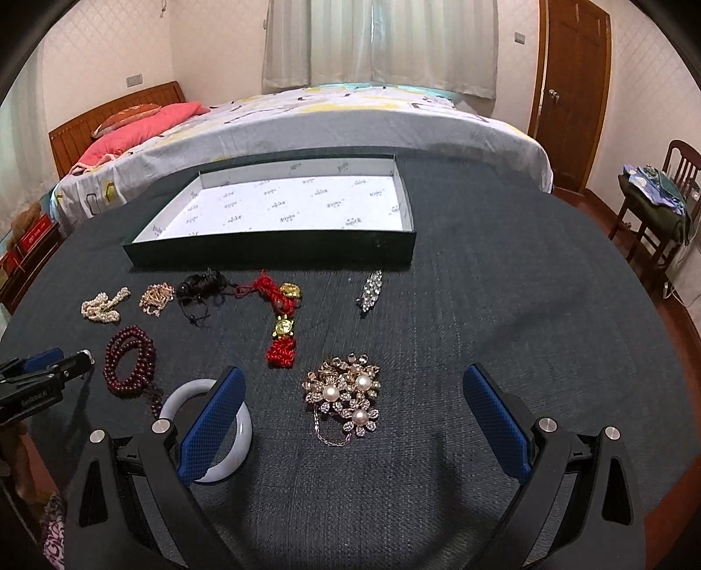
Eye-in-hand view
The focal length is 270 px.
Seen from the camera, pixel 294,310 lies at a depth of 20.5 centimetres.
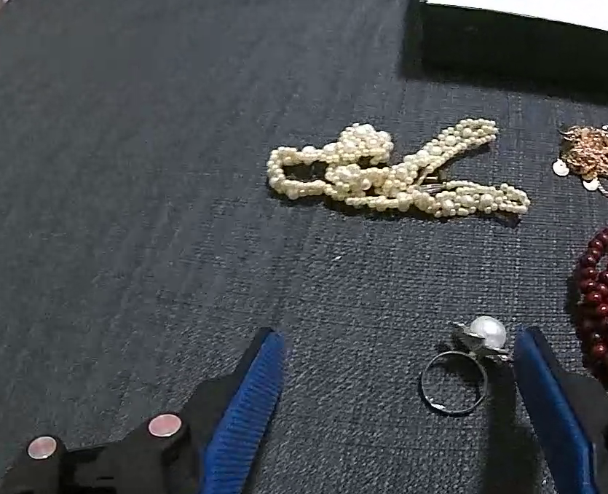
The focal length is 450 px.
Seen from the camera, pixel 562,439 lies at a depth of 6.9 centimetres.
